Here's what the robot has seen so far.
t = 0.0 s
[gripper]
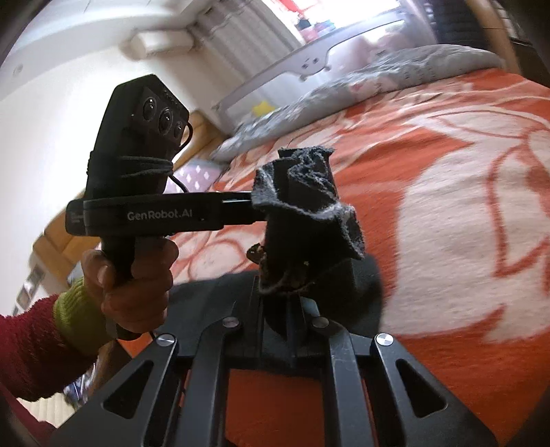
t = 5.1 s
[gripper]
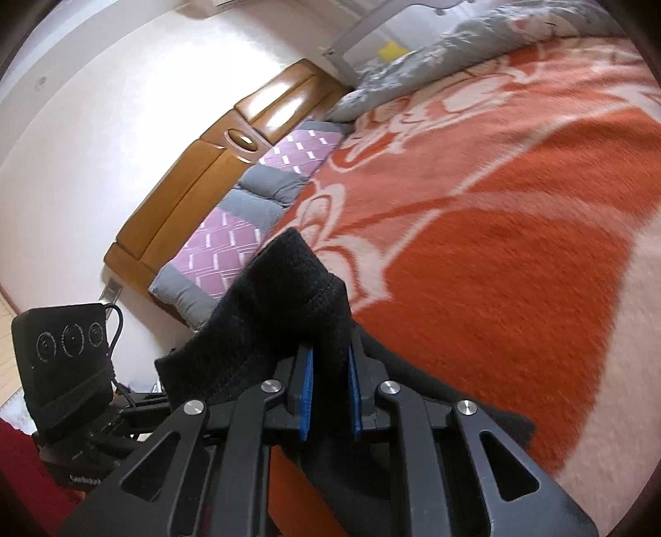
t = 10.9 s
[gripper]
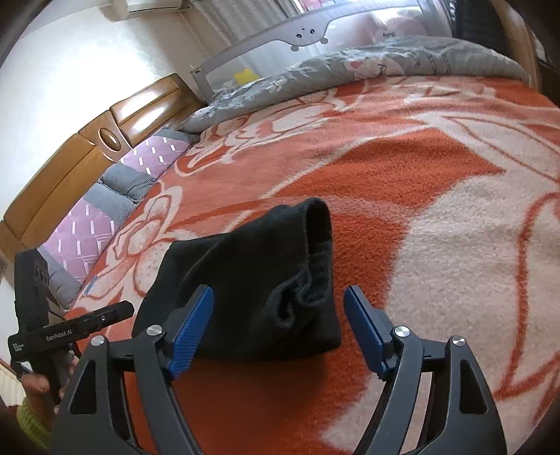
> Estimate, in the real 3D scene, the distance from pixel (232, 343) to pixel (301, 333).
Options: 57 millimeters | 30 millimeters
57 millimeters
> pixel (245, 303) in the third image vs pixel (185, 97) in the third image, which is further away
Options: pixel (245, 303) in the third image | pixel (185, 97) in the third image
pixel (185, 97) in the third image
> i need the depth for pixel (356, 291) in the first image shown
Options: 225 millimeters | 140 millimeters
225 millimeters
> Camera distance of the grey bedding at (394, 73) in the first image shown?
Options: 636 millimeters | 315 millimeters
636 millimeters
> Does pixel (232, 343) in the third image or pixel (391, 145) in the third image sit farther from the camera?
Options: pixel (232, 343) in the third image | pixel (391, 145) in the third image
pixel (391, 145) in the third image
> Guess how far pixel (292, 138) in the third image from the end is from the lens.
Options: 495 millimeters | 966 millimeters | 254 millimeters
966 millimeters
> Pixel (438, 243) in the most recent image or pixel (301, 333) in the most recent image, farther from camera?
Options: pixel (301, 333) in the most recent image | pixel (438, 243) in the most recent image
pixel (438, 243) in the most recent image
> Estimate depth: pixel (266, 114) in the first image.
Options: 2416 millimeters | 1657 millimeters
1657 millimeters
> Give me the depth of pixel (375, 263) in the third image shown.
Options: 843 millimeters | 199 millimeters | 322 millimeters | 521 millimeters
199 millimeters
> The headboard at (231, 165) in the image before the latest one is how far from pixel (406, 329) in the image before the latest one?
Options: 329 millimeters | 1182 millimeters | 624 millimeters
1182 millimeters
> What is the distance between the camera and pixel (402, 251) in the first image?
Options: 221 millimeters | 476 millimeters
221 millimeters
